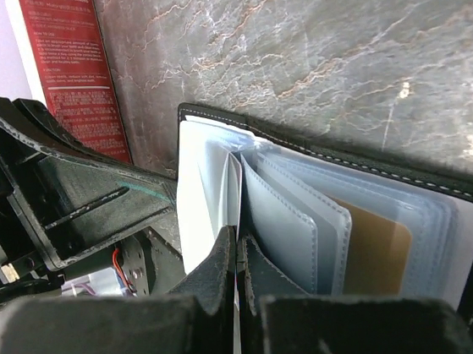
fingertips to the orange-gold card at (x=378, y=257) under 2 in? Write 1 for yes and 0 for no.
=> 0
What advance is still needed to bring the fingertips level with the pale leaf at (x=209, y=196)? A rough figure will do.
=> Roughly 1 in ahead of the tips.
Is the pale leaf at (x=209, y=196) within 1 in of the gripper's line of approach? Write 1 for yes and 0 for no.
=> 1
